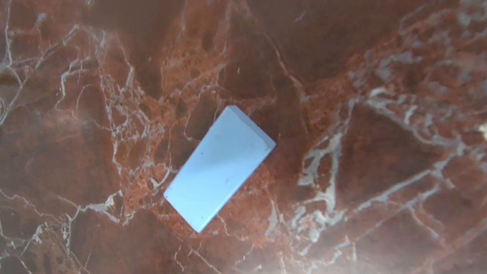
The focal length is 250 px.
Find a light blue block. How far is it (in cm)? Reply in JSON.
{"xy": [235, 147], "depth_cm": 12.0}
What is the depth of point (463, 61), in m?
0.096
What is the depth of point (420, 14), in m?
0.099
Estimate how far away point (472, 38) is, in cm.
9.4
